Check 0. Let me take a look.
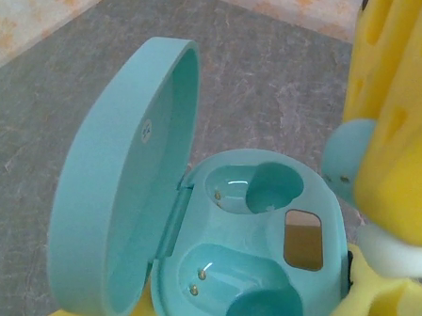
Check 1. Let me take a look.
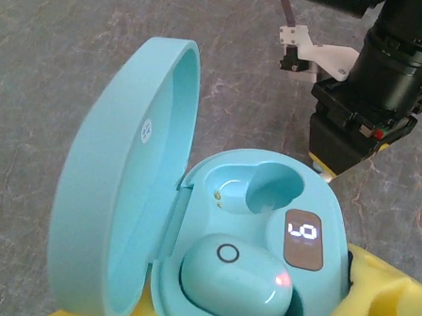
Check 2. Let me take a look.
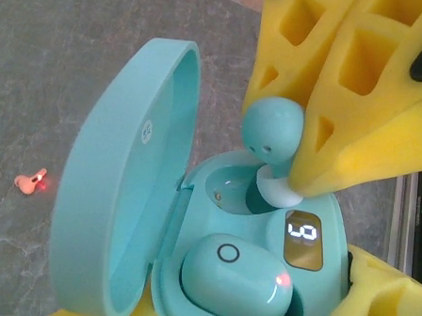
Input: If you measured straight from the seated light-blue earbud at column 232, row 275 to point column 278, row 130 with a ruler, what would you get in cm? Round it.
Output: 3 centimeters
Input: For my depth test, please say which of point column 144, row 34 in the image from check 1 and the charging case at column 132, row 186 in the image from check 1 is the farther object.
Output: point column 144, row 34 in the image from check 1
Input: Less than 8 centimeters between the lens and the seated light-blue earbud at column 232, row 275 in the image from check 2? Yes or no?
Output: yes
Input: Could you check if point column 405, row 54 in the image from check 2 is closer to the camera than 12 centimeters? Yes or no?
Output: yes
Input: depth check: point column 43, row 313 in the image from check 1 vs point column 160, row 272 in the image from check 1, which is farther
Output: point column 43, row 313 in the image from check 1
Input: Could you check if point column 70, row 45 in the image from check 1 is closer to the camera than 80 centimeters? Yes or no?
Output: yes
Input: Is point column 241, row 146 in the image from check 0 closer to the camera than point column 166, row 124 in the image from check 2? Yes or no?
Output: no
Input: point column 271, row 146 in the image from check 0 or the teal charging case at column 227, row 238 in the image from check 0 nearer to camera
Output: the teal charging case at column 227, row 238 in the image from check 0
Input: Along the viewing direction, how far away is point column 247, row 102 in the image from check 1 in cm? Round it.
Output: 41 centimeters
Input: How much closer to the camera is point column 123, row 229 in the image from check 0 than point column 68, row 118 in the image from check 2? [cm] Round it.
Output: 38 centimeters
